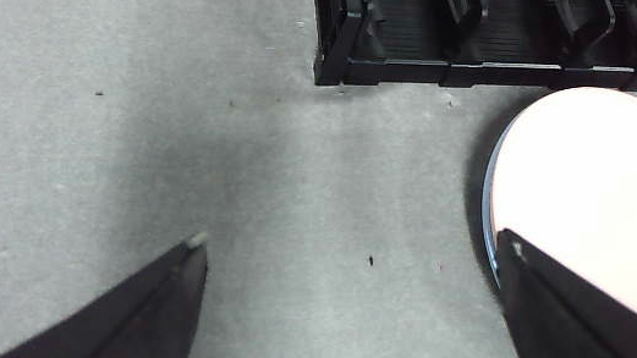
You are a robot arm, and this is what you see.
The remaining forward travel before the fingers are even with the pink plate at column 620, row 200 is 22.4 cm.
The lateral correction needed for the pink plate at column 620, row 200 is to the right.
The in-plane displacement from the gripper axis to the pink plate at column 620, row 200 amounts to 17.8 cm to the right and 11.3 cm down.
